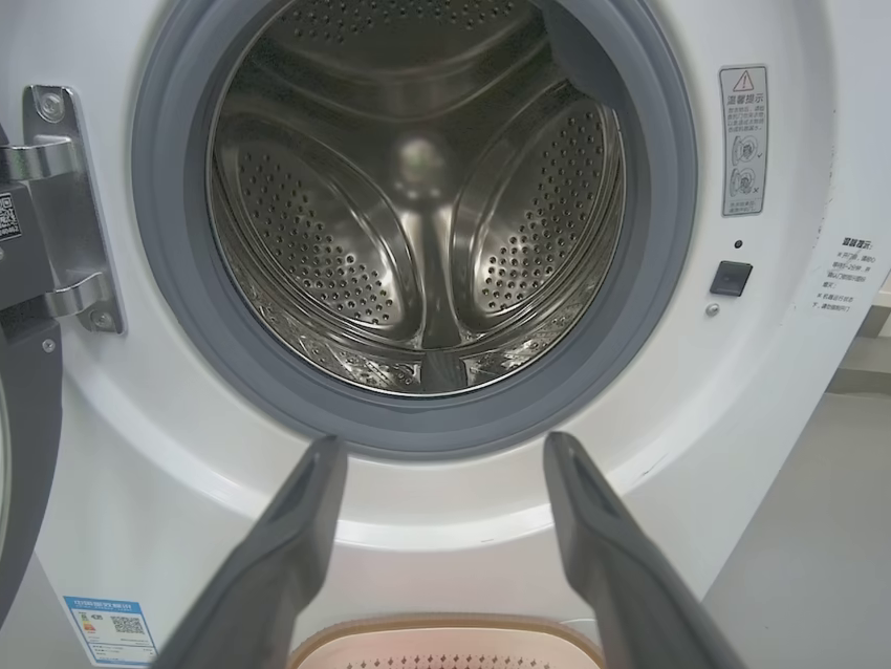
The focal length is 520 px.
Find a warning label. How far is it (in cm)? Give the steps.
Pixel: (743, 85)
Opposite edges: (743, 67), (747, 214)
Size in pixels = √((747 - 743)² + (214 - 67)²) = 147 px
Actual size ≈ 8.5 cm
Depth = focal length · actual size / size in pixels = 520 · 8.5 / 147 = 30.1 cm
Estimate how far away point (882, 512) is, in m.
0.89
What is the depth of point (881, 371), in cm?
127.9
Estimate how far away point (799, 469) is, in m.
0.98
